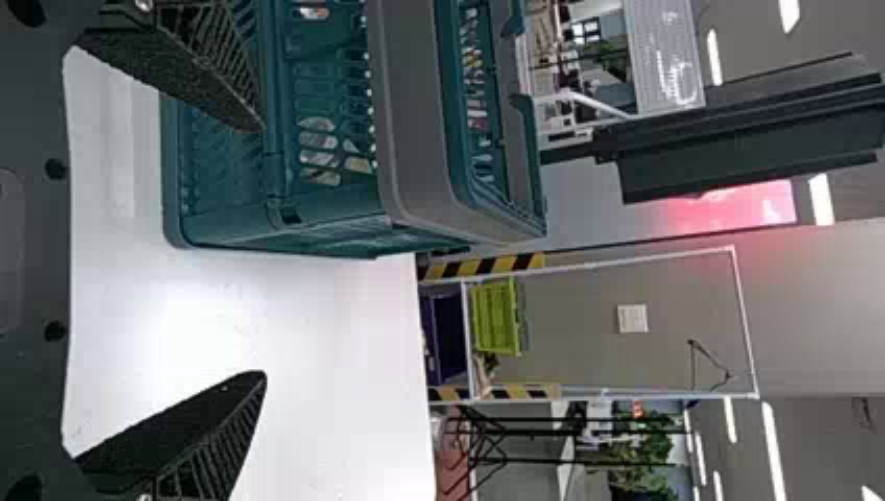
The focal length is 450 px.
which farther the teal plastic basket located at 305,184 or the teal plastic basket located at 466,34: the teal plastic basket located at 466,34
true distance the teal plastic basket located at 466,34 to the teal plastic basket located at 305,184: 38.3 centimeters
